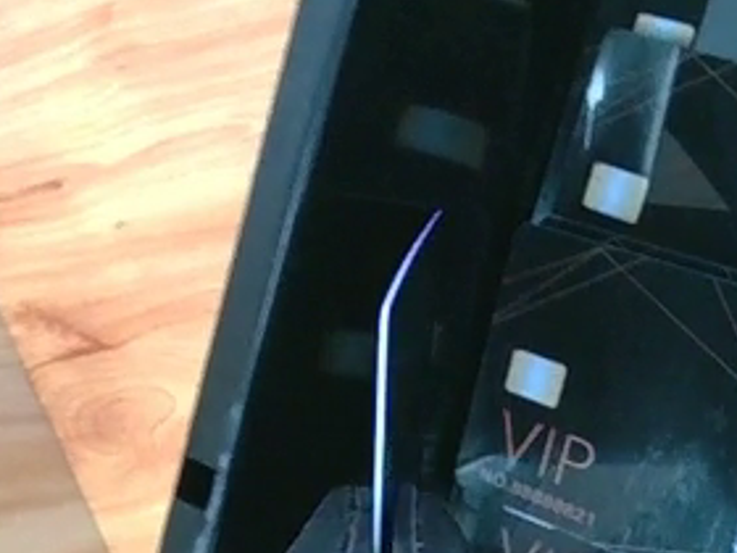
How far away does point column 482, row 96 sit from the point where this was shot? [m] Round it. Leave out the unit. 0.20
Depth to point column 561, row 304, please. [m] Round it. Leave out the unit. 0.22
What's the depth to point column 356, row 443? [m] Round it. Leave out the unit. 0.19
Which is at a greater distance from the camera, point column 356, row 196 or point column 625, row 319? point column 625, row 319
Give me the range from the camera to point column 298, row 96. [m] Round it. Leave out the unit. 0.16
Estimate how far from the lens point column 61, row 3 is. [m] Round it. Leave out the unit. 0.30
